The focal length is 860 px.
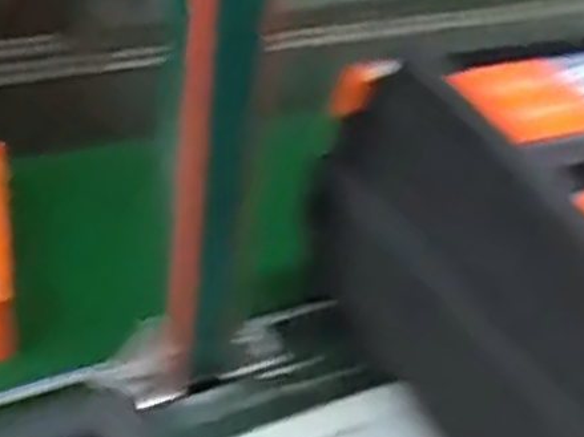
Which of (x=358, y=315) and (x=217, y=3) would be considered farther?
(x=358, y=315)

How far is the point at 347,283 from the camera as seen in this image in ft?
2.08

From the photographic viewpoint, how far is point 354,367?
0.61 metres

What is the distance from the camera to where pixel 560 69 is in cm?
55.9

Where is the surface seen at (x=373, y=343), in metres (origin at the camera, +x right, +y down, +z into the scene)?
(0.058, 0.090, 0.618)

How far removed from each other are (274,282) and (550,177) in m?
0.27

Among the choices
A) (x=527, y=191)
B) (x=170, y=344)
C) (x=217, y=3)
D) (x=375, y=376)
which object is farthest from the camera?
(x=375, y=376)

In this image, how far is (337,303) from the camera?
0.64m

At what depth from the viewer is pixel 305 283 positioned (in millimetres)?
681

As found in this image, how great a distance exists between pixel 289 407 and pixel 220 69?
0.825ft

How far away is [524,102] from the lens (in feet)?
1.72

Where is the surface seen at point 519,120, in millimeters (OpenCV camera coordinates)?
(136, -59, 508)

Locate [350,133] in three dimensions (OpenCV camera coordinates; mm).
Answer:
(40, -58, 579)

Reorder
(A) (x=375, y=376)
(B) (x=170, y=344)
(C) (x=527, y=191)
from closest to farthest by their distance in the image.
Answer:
(C) (x=527, y=191) < (B) (x=170, y=344) < (A) (x=375, y=376)

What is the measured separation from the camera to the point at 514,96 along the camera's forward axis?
1.725 ft

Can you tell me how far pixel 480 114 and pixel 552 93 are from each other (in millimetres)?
63

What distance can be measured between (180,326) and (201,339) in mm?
24

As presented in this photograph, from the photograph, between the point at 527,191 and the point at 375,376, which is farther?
the point at 375,376

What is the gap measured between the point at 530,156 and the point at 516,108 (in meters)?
0.05

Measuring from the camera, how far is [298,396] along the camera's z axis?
0.58 metres

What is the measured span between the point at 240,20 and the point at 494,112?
0.574 feet

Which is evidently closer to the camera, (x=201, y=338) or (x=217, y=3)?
(x=217, y=3)

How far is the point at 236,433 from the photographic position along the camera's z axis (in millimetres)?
550
